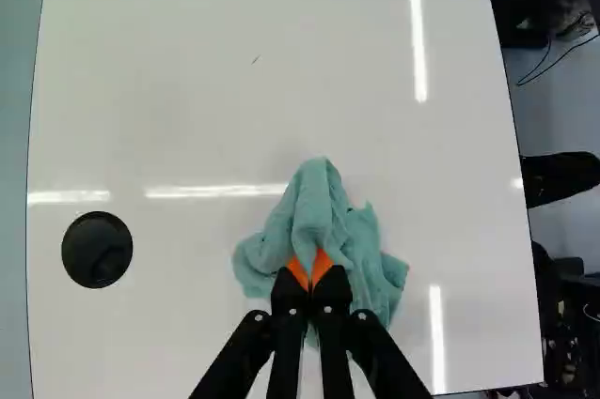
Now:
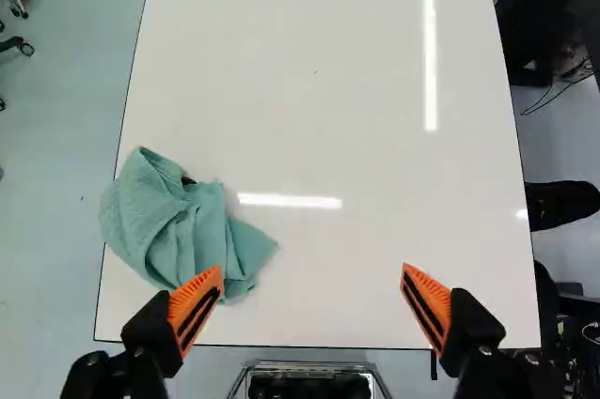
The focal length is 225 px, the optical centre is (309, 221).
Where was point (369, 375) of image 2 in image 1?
hidden
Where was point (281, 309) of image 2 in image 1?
hidden
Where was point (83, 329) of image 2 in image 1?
hidden
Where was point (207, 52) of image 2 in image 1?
[120, 50]
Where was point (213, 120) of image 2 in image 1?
[134, 138]
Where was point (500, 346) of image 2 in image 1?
[496, 383]
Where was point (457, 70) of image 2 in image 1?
[436, 45]
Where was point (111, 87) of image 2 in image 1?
hidden
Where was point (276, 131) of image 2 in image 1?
[214, 145]
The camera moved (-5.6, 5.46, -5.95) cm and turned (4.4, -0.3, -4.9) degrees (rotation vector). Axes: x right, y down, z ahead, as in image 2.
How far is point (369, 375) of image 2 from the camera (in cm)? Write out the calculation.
In image 1: hidden, so can't triangulate
Estimated depth ≈ 90.7 cm
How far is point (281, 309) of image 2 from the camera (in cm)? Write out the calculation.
In image 1: hidden, so can't triangulate
Estimated depth ≈ 29.0 cm
